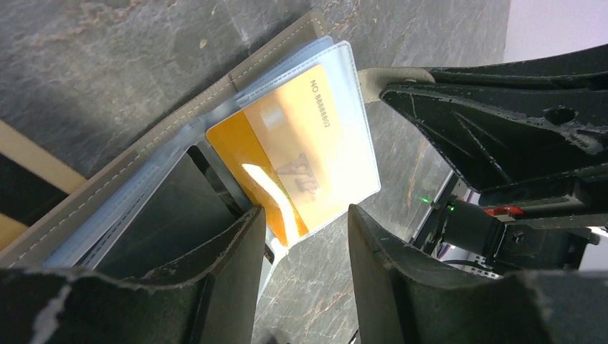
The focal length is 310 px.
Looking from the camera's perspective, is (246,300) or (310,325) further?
(310,325)

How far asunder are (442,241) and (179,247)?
380 mm

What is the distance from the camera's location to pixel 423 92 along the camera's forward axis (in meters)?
0.152

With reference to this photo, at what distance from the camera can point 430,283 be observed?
0.192 ft

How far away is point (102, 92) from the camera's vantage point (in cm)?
9.3

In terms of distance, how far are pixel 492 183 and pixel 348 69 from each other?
0.101 metres

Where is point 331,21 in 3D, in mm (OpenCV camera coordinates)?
(12, -79, 161)

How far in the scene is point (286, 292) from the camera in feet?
0.645

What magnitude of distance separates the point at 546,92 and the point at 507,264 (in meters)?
0.288

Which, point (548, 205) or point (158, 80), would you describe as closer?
point (158, 80)

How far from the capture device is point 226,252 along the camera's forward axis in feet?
0.290

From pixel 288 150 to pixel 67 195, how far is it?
8.0cm

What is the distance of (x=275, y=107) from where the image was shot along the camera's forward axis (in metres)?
0.125

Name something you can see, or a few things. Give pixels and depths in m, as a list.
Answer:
- gold-orange credit card (295, 146): 0.139 m

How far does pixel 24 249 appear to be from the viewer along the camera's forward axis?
0.288 ft

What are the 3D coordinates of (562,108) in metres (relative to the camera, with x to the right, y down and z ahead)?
(0.099, -0.025, 0.119)

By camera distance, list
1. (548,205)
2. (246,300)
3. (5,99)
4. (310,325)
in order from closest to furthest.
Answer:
(5,99) → (246,300) → (548,205) → (310,325)

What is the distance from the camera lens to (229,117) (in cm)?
11.8
